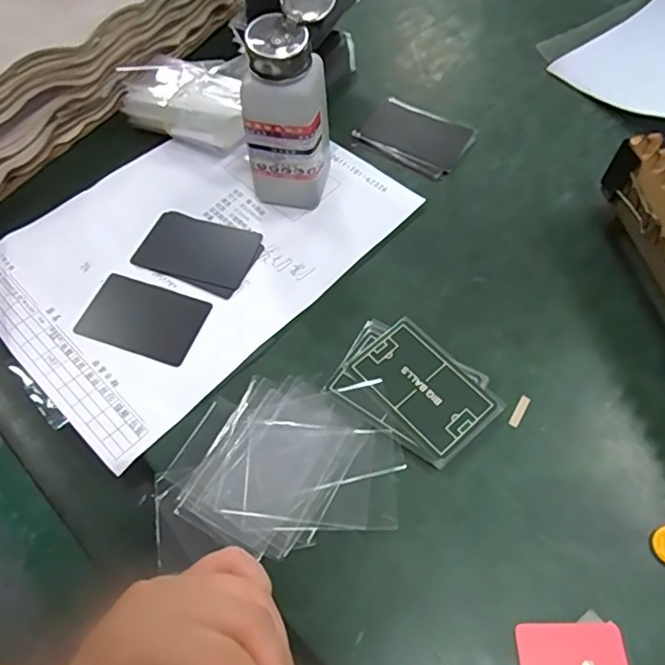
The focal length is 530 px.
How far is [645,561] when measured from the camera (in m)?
0.293

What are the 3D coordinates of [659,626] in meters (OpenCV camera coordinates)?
(0.170, 0.153, 0.278)

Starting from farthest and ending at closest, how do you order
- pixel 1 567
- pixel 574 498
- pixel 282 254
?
pixel 1 567 > pixel 282 254 > pixel 574 498

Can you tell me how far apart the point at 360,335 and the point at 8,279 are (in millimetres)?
264

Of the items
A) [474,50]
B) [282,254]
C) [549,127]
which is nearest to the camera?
[282,254]

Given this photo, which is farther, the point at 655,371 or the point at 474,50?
the point at 474,50

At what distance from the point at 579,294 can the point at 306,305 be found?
0.633 ft

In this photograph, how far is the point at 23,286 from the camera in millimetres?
392

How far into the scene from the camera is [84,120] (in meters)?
0.467

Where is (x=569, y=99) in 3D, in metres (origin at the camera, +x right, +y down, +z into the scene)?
(0.214, -0.209, 0.481)

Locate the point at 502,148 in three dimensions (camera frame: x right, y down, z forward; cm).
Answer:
(14.3, -15.5, 45.0)

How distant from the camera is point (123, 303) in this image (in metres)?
0.388

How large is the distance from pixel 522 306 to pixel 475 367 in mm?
61

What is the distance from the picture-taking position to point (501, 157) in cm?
44.4

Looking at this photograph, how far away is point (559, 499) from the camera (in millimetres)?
310

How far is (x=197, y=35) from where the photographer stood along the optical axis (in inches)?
20.44

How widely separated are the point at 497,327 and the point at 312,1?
0.787ft

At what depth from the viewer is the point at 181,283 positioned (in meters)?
0.393

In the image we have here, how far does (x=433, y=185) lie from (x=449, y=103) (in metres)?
0.098

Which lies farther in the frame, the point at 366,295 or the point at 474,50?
the point at 474,50

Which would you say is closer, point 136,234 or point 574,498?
point 574,498

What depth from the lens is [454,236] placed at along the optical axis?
402 millimetres

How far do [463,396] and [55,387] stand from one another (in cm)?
26.5
